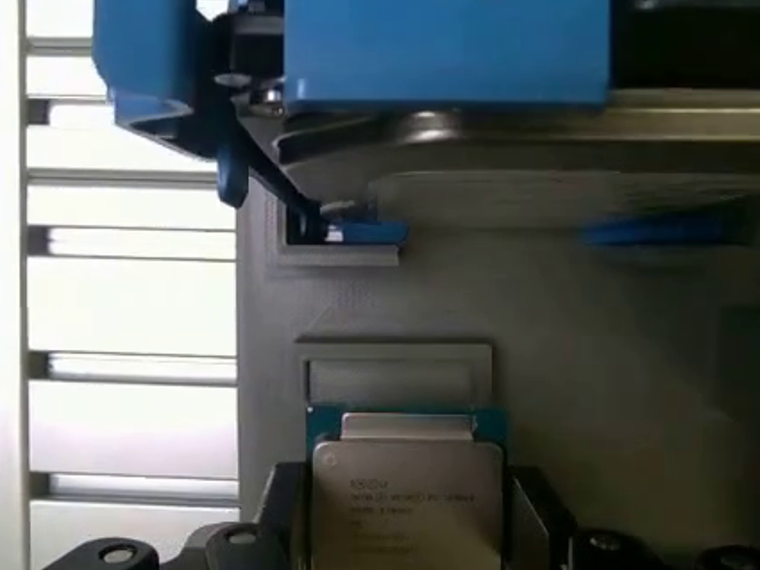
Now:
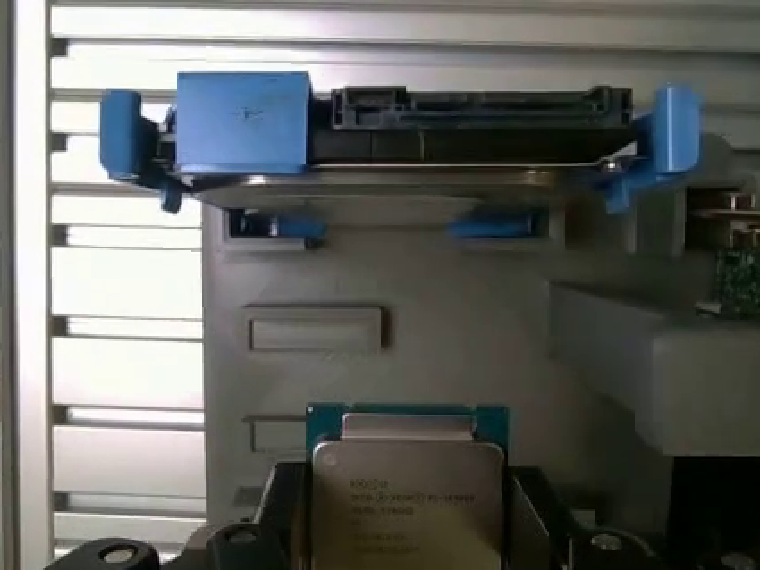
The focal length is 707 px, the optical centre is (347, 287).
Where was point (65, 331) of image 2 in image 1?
[46, 371]
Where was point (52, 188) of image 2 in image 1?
[28, 175]
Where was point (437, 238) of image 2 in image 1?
[565, 246]
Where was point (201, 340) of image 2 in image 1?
[234, 384]
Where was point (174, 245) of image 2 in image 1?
[198, 255]
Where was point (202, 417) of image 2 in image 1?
[235, 490]
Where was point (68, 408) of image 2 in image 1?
[52, 475]
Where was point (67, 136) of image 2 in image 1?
[49, 104]
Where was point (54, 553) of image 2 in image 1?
out of view
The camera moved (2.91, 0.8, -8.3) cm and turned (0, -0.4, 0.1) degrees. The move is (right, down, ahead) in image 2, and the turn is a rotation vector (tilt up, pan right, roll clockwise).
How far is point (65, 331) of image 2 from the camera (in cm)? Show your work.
Same point in image 1: (46, 371)
Lens distortion: small
With the camera's turn undone = (46, 371) rotated by (0, 0.4, -0.1) degrees = (52, 371)
Parallax in y = 371 - 331 = 40 px
Pixels from centre = 371 - 287 = 84 px
Depth = (focal length * move down - pixels from centre * move ahead) / parallax = (707 * 0.8 - 84 * (-8.3)) / 40 = (565.6 - (-697.2)) / 40 = 1262.8 / 40 = 31.6 cm
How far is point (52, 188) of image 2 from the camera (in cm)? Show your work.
Same point in image 1: (28, 175)
Lens distortion: small
With the camera's turn undone = (28, 175) rotated by (0, 0.4, -0.1) degrees = (34, 176)
Parallax in x = 34 - 52 = -18 px
Pixels from centre = 34 - 347 = -313 px
Depth = (focal length * move right - pixels from centre * move ahead) / parallax = (707 * 2.91 - (-313) * (-8.3)) / (-18) = (2057.37 - 2597.9) / (-18) = -540.53 / (-18) = 30.0 cm
